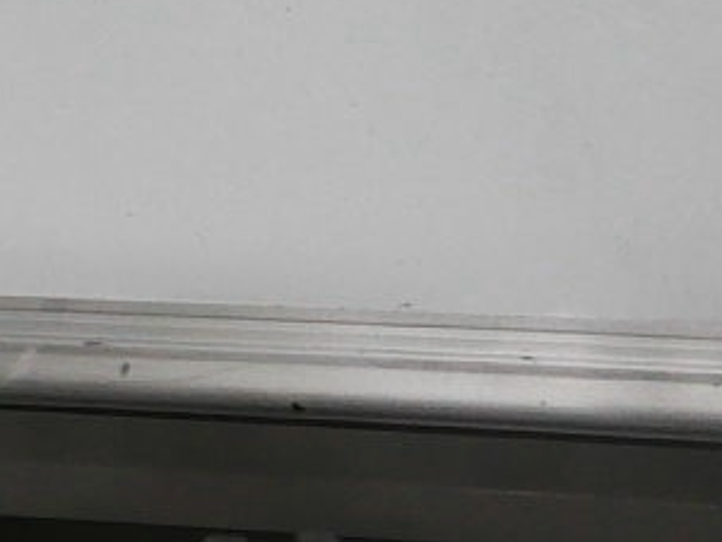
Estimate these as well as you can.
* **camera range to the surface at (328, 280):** 8.8 inches
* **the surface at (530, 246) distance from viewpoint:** 8.8 inches
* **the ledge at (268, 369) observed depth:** 8.8 inches
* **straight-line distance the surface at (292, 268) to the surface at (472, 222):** 1.4 inches
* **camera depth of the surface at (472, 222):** 8.8 inches
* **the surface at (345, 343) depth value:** 8.8 inches
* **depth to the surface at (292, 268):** 8.9 inches
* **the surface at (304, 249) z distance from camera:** 8.9 inches
